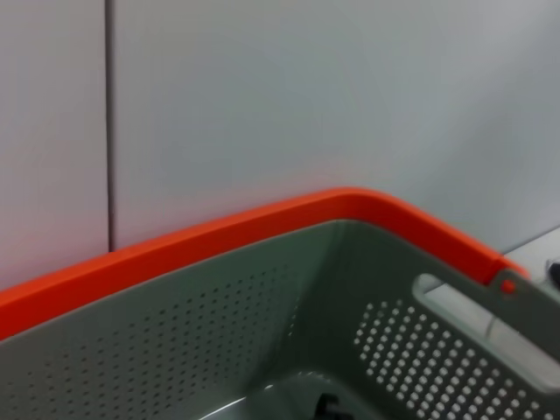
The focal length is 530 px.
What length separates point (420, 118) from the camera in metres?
0.424

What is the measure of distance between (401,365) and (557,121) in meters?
0.338

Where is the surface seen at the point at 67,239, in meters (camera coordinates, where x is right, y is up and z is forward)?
(-0.110, -0.014, 0.287)

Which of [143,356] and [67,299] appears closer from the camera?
[67,299]

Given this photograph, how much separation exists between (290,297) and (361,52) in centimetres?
19.0

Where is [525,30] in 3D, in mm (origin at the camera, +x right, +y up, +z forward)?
(205, 150, 440)

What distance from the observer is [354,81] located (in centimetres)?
35.4

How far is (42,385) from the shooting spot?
0.301 m

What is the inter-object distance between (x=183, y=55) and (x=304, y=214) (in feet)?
0.487

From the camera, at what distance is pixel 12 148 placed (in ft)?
0.795

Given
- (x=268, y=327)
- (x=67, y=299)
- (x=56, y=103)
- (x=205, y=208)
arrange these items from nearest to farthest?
(x=56, y=103), (x=67, y=299), (x=205, y=208), (x=268, y=327)

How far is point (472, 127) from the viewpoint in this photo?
479mm

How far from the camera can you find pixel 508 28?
425mm

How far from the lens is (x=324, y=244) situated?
0.403 m

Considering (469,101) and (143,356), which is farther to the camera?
(469,101)

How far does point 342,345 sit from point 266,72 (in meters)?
0.254

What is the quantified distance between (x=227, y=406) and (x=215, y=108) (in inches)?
10.18

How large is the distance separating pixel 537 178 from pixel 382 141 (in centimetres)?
32.3

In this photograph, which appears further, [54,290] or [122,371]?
[122,371]

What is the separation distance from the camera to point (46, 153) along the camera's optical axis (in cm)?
25.3

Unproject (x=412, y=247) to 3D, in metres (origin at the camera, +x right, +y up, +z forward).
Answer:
(0.100, -0.025, 0.385)

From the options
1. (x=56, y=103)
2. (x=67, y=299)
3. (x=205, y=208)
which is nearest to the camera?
(x=56, y=103)

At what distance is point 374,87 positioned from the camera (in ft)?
1.209
